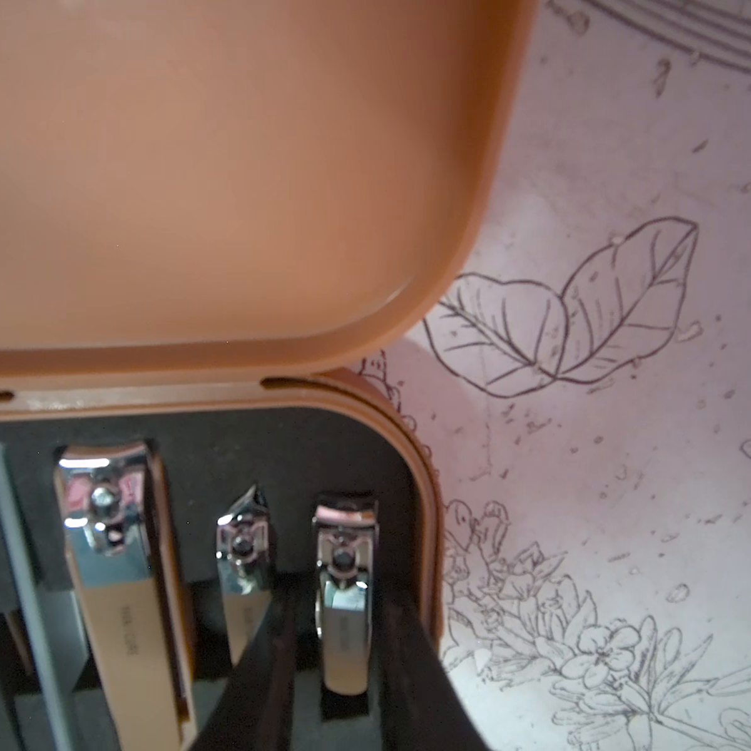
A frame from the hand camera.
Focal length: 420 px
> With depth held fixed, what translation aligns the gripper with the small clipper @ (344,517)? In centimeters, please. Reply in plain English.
Relative to where the gripper currently aims, the small clipper @ (344,517) lies 0.1 cm right and 2.7 cm up.
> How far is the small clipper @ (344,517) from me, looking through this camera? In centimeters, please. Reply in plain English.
From the viewpoint of this photo, the small clipper @ (344,517) is 8.2 cm away.
